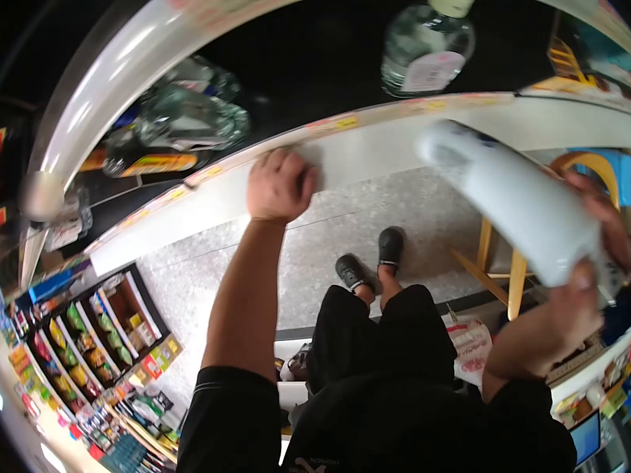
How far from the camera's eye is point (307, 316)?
140.9 centimetres

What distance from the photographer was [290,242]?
1275 mm

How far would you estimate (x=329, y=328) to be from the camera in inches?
24.73

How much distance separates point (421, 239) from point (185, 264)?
1466 mm

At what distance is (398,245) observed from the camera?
3.681 ft

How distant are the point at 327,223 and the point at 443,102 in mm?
955

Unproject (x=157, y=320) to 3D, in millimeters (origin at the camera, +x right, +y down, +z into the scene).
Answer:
(-1311, 666, 1583)

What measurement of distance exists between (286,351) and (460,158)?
1.42 meters

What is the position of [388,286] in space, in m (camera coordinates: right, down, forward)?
(0.322, 0.220, 1.022)

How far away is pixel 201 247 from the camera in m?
1.39

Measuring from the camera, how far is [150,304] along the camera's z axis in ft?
5.21

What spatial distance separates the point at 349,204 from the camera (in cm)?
114.5

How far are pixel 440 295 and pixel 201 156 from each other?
4.256 feet

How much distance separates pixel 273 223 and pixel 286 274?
3.355 ft

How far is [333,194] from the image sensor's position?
116.5 cm

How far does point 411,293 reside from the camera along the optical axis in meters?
0.83

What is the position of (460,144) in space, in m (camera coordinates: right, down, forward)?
(0.123, -0.081, 0.170)
